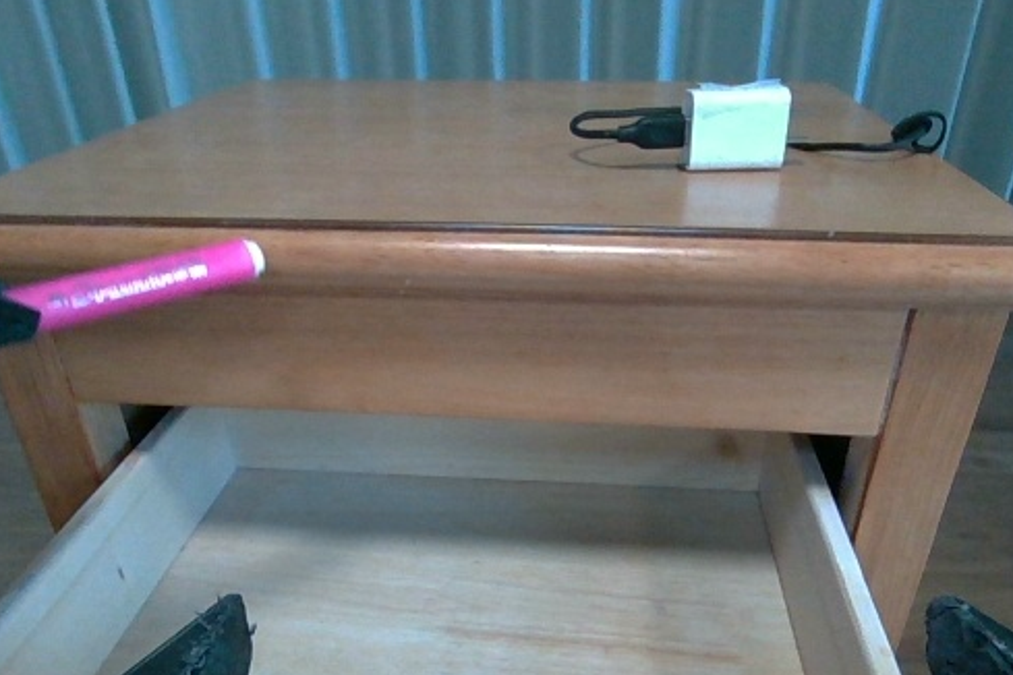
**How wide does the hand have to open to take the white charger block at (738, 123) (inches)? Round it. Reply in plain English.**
Looks like 2 in.

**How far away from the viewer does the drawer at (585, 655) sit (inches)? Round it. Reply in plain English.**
Close to 16 in.

